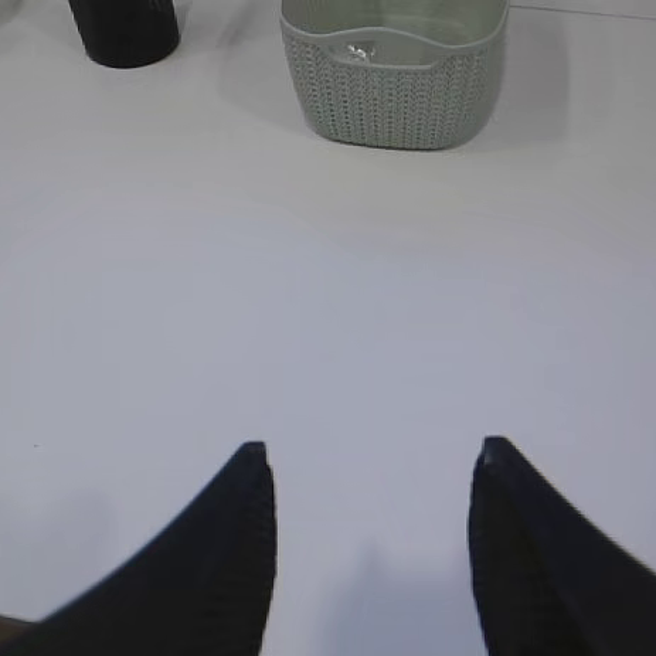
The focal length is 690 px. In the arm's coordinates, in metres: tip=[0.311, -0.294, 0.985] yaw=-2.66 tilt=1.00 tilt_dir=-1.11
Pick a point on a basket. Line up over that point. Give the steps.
Basket: pixel (394, 74)
Where the gripper would land: (352, 639)
Gap right in the image ≈ 0.029 m
Gap up in the image ≈ 0.338 m
Image right, in the arm's axes = (cos(yaw), sin(yaw)) = (cos(-2.66), sin(-2.66)) = (-0.886, -0.463)
Image up, in the arm's axes = (-sin(yaw), cos(yaw)) = (0.463, -0.886)
Move = gap right × image right + gap up × image up = 0.029 × (-0.886, -0.463) + 0.338 × (0.463, -0.886) = (0.131, -0.313) m
Goal = tip + move = (0.311, -0.294) + (0.131, -0.313) = (0.442, -0.607) m
Length of the move = √(0.131² + (-0.313)²) = 0.339 m
Lined up before moving (within 0.02 m)? 0.339 ≥ 0.02, so no
